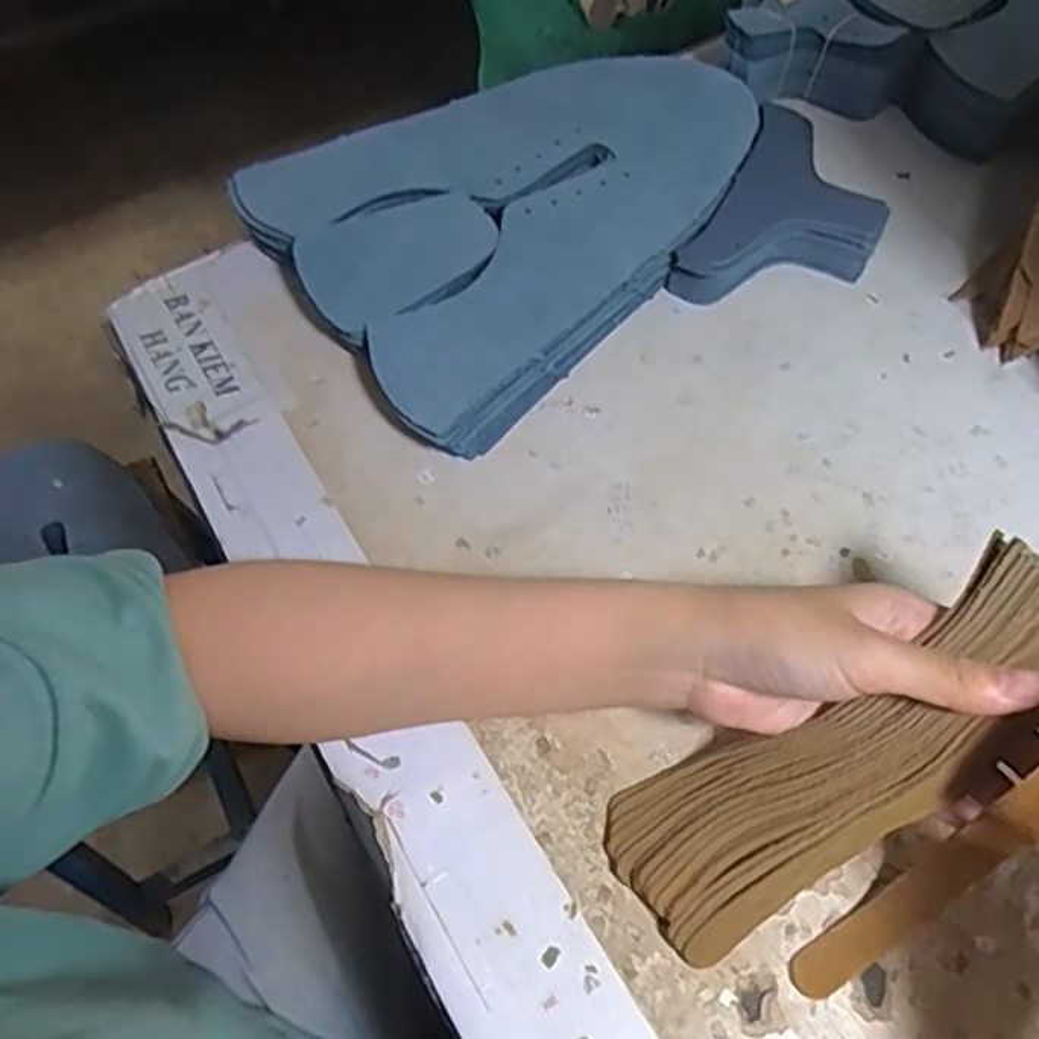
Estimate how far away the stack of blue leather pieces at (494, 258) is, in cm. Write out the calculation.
Edges: (380, 391), (749, 89)
True span ≈ 27.5 cm
Span in the image = √((749 − 380)² + (391 − 89)²) = 477 px
Focal length ≈ 860 px
Depth = focal length × true span ÷ span in the image = 860 × 27.5 ÷ 477 = 49.6 cm
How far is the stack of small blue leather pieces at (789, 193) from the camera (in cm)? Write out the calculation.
Edges: (800, 114), (688, 303)
True span ≈ 12.4 cm
Span in the image = √((800 − 688)² + (303 − 114)²) = 220 px
Depth = focal length × true span ÷ span in the image = 860 × 12.4 ÷ 220 = 48.5 cm
